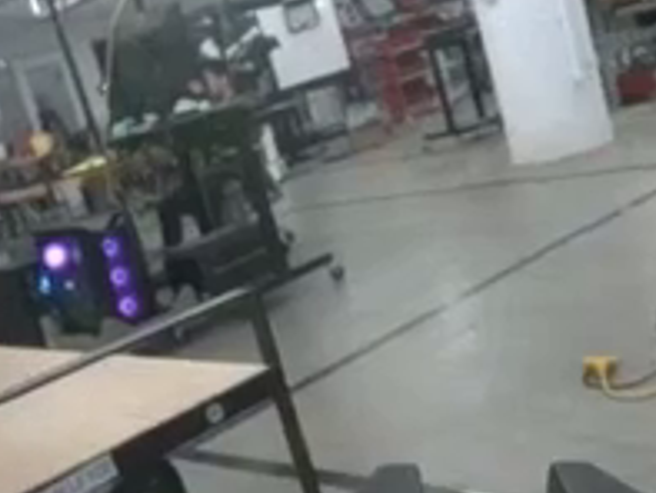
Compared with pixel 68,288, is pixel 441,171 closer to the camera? no
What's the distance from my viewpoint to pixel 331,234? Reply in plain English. 554 centimeters, roughly.
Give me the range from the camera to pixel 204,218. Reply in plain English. Looks like 520 centimeters.
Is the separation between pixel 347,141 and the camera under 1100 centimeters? yes
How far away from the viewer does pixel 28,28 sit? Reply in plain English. Estimated at 520 centimeters.
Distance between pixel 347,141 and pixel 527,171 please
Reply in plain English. The distance is about 97 centimeters.
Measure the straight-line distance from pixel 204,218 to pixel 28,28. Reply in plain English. About 120 centimeters apart.
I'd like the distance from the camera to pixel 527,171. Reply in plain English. 577 centimeters, roughly.
